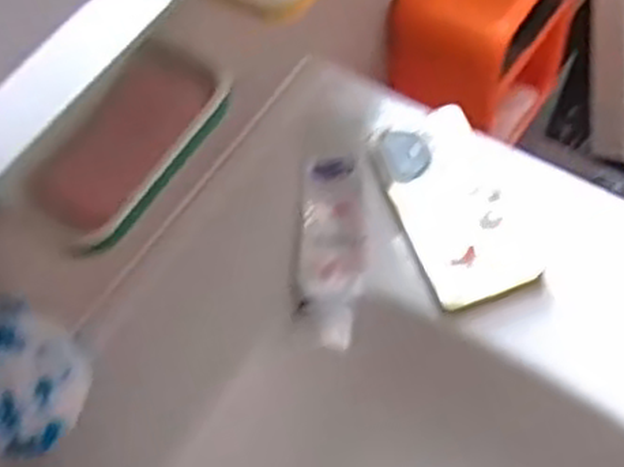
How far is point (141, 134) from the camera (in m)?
0.45
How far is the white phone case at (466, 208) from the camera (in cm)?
62.4
